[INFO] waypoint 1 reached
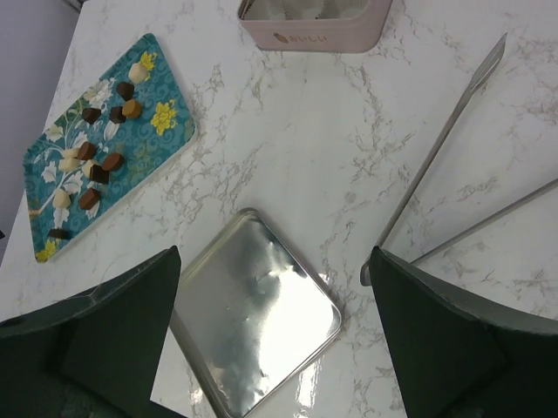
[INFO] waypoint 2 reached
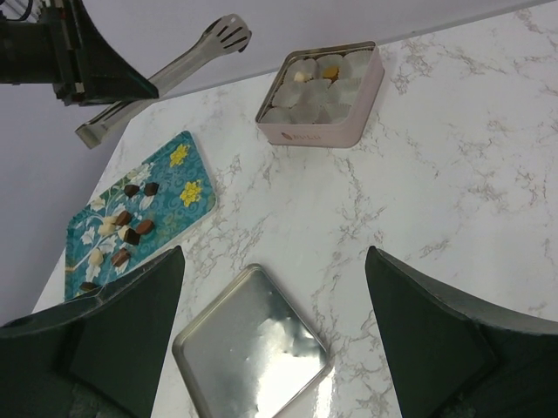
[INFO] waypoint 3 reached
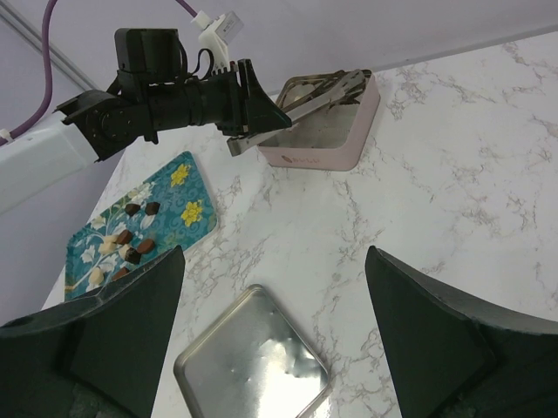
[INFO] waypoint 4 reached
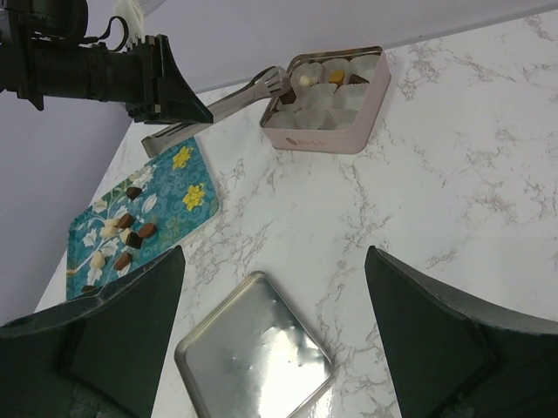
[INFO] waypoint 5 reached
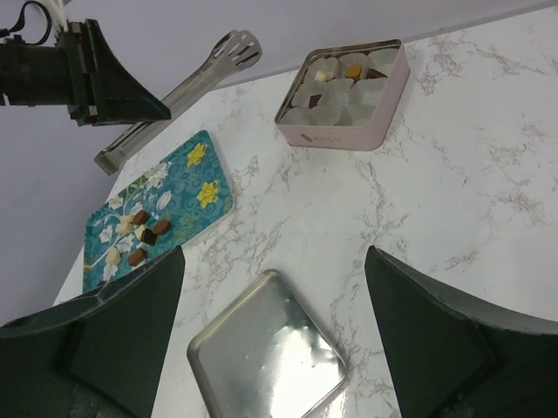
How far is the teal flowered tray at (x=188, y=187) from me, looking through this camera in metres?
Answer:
0.701 metres
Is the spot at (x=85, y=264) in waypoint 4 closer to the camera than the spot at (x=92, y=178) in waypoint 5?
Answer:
Yes
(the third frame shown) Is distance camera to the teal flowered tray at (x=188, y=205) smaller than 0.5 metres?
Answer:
No
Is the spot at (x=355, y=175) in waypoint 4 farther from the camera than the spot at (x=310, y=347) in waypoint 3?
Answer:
Yes
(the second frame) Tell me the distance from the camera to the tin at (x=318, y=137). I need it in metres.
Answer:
0.552 metres
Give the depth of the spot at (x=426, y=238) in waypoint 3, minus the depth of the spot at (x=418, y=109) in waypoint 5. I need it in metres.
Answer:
-0.072 metres
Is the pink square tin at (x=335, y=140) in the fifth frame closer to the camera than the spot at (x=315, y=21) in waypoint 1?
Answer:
No
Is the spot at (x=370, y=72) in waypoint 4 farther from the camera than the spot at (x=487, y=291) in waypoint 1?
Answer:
Yes
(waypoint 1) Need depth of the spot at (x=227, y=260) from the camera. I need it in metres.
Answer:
0.427 metres
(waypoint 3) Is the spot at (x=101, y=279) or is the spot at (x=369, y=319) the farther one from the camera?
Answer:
The spot at (x=101, y=279)
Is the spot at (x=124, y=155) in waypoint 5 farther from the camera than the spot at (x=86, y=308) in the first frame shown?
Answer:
Yes
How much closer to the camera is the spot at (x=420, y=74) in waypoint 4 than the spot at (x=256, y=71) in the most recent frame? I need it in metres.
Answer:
0.240 metres
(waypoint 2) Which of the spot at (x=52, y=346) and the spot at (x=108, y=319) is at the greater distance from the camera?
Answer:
The spot at (x=108, y=319)
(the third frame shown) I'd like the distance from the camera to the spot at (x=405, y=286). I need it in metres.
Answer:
0.102 metres
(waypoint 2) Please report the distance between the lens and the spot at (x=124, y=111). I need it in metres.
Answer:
0.399 metres
